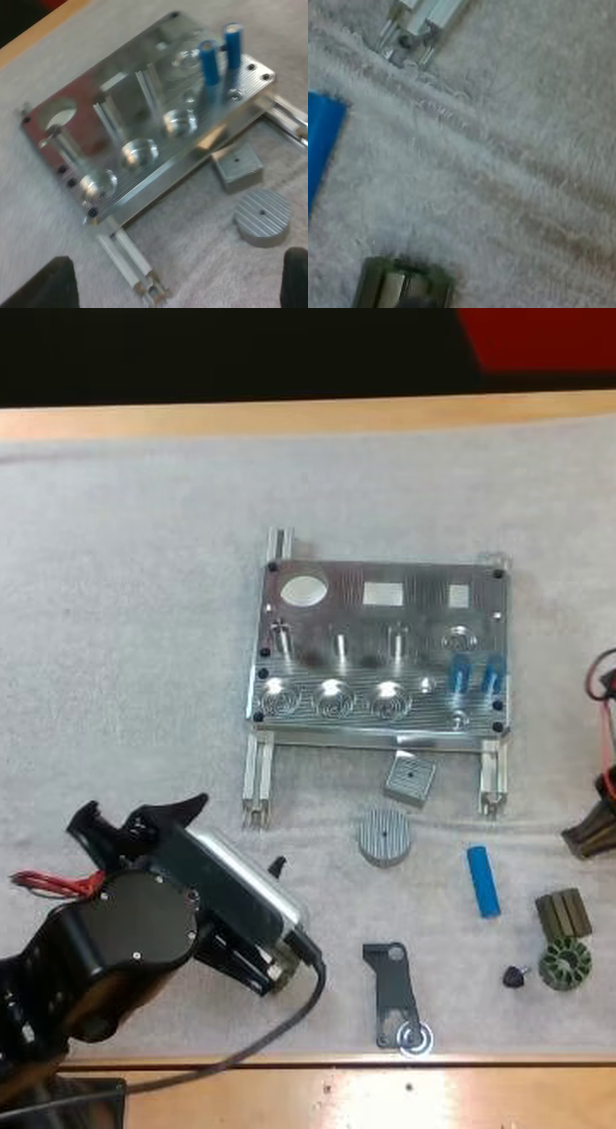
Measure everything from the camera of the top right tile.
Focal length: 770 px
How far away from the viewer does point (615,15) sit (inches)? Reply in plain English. Somewhere near 13.9 inches.
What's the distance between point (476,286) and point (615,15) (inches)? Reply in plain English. 5.5 inches or so.
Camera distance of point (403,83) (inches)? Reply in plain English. The depth is 13.7 inches.
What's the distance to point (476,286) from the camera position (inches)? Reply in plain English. The depth is 13.8 inches.
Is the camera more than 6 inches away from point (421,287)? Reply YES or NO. YES
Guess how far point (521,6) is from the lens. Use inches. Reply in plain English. It's 13.8 inches away.
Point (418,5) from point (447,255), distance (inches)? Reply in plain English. Estimated: 4.4 inches.
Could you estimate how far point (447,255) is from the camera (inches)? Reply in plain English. Approximately 13.8 inches.
